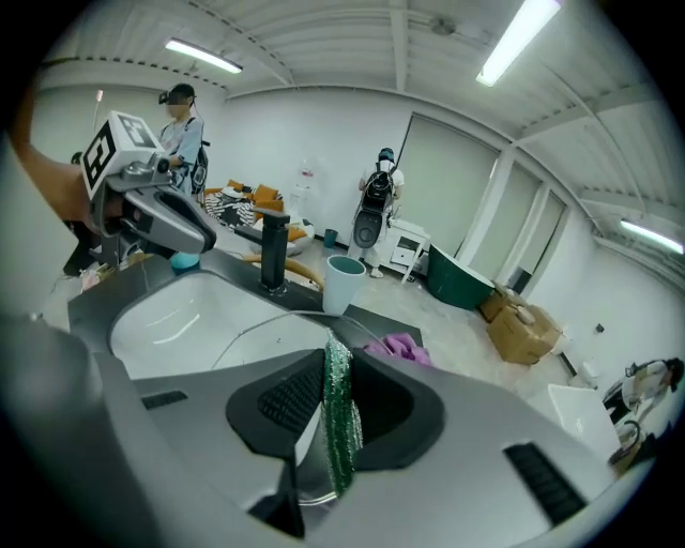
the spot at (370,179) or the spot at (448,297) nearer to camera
spot at (370,179)
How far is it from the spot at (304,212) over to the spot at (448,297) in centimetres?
279
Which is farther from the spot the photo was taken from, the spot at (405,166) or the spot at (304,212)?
spot at (304,212)
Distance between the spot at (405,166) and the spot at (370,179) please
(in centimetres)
116
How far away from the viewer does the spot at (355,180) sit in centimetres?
254
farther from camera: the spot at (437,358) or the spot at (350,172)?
spot at (350,172)
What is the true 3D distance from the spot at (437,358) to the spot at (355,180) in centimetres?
278
